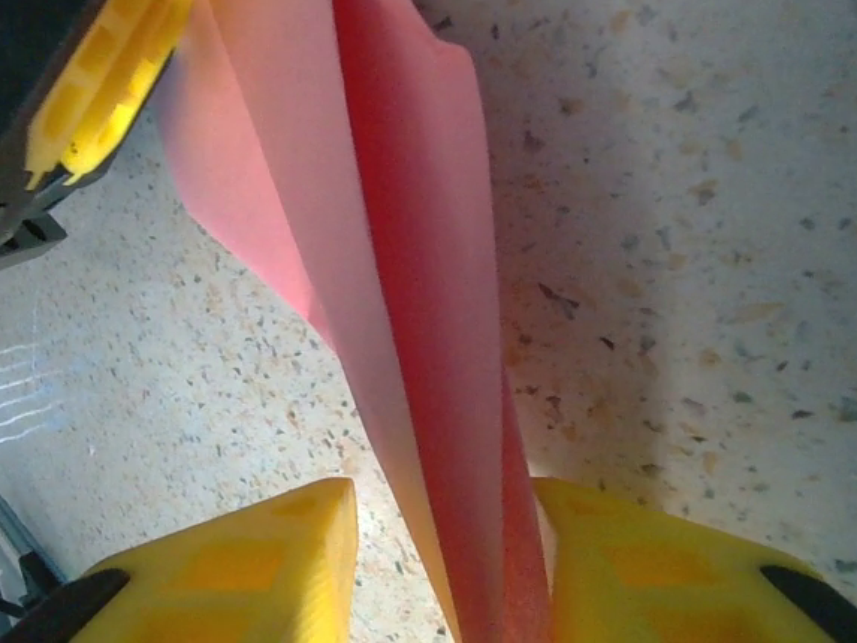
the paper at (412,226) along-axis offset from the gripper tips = 17mm
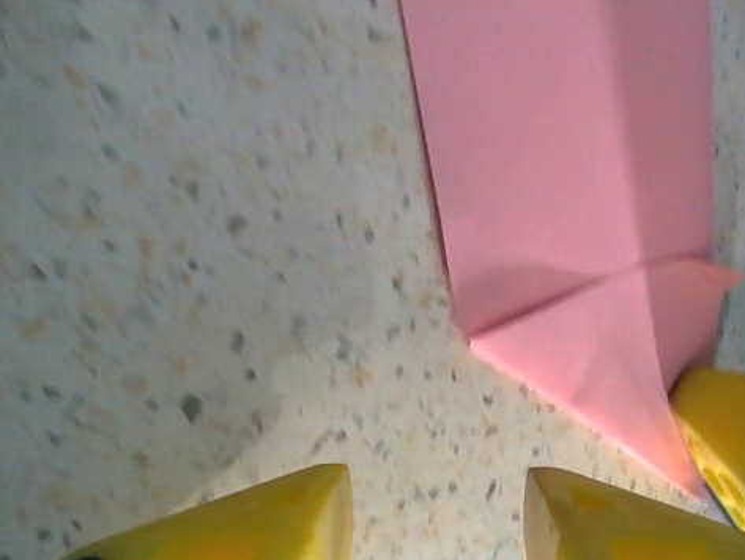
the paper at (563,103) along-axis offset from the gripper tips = 71mm
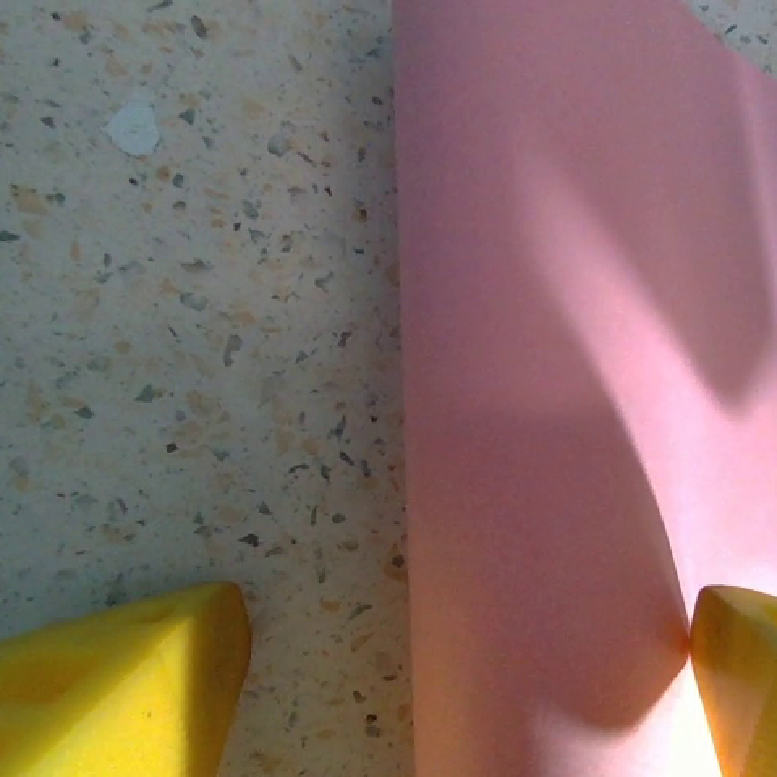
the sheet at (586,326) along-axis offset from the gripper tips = 24mm
